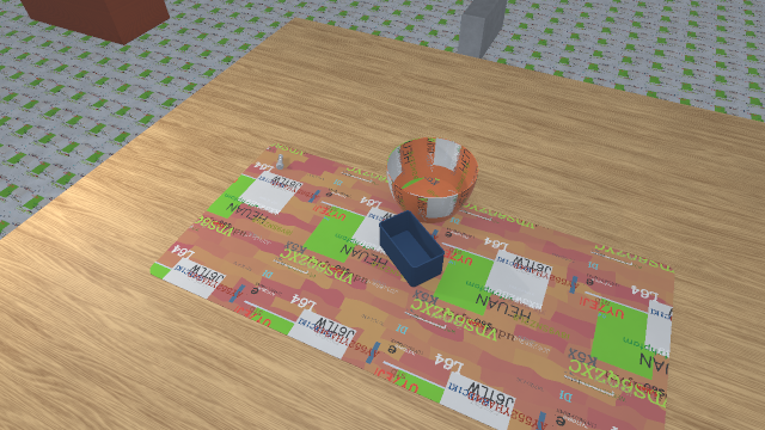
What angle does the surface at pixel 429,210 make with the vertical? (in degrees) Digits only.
12
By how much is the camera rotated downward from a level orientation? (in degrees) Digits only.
47
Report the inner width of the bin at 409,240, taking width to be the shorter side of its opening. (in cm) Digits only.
5
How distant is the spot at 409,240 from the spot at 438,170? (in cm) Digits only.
15
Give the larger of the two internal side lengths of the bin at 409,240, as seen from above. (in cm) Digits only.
9
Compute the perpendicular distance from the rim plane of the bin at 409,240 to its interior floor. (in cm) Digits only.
4
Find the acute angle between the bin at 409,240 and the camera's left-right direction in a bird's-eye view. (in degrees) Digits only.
60
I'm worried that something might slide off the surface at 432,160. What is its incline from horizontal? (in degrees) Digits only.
74
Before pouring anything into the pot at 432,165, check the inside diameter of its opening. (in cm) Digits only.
13
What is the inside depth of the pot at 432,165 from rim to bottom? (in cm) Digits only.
7
